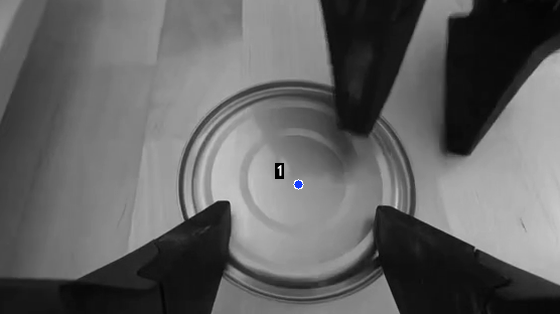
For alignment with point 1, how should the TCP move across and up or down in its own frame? The offset is 1mm to the left and 12mm up.
